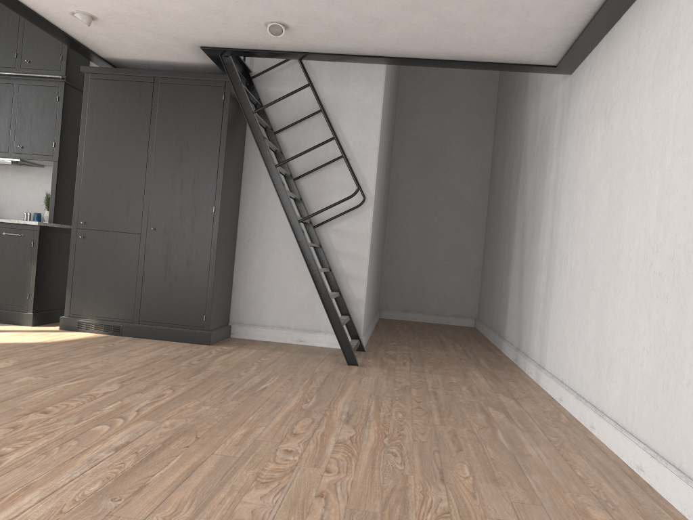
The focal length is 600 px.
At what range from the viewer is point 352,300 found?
5756 millimetres

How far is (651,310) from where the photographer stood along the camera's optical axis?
2798 mm

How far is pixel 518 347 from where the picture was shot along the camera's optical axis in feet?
19.2

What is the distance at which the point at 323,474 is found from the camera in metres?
2.37

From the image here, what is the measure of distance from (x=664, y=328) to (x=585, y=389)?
1121 millimetres

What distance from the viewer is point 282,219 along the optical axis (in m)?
5.82

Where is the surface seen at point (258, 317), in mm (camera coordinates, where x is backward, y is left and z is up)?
(-5846, 854, -507)

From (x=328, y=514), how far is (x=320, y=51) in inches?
145

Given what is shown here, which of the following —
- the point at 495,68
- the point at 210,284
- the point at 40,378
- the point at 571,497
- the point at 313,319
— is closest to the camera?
the point at 571,497

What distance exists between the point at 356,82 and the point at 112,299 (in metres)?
3.03

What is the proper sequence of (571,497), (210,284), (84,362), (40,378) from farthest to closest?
(210,284), (84,362), (40,378), (571,497)

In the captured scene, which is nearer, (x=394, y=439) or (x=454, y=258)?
(x=394, y=439)

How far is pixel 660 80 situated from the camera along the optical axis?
2.94 meters

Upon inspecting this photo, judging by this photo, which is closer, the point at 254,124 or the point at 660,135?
the point at 660,135

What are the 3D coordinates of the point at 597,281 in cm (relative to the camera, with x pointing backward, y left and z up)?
(-362, -151, -10)

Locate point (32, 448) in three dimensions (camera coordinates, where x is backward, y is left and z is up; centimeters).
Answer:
(-238, 124, -73)

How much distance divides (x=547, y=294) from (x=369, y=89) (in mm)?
2542

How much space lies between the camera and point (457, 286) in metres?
9.18

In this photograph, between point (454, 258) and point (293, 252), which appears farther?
point (454, 258)

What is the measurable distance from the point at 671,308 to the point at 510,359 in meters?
3.54

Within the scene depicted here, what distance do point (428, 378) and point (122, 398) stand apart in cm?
231

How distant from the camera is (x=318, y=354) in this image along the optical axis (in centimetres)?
529

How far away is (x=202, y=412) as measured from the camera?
3103mm
